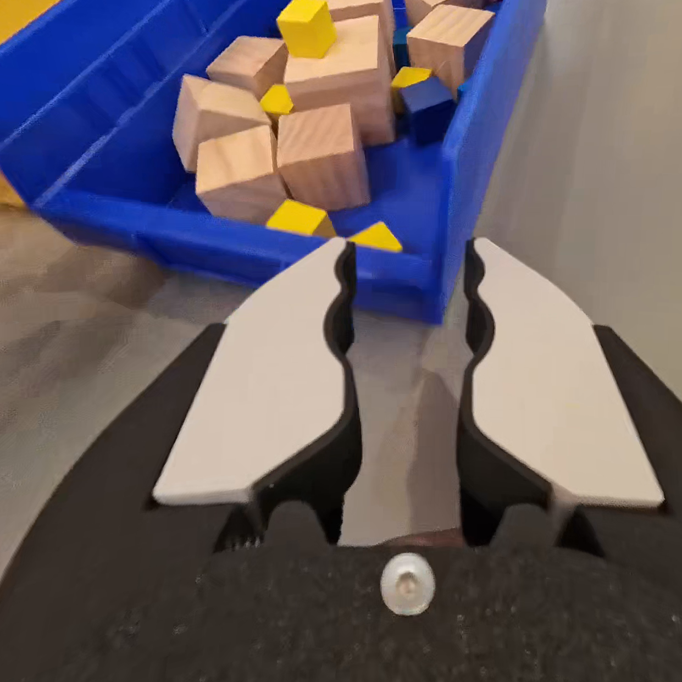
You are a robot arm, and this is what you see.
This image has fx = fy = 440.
Depth estimate for point column 408, row 227, please. Report lengths in meters.

0.223 m.

Estimate the true distance between point column 408, row 227 and point column 471, row 95. Report lengths in meters.

0.103 m.

please estimate depth for point column 565, row 270
Report lengths in meters.

0.189 m.

Compare the depth of point column 453, row 330 and point column 471, row 95. Which is farther?

Point column 453, row 330.

which of point column 199, row 41 and point column 62, row 463 does the camera see from farther away

Point column 199, row 41.

Give me the depth of point column 161, row 420. Report lengths in meters.

0.080 m.

Find the distance between point column 161, row 420 and point column 565, row 270. Report lengths in meters.

0.178 m.

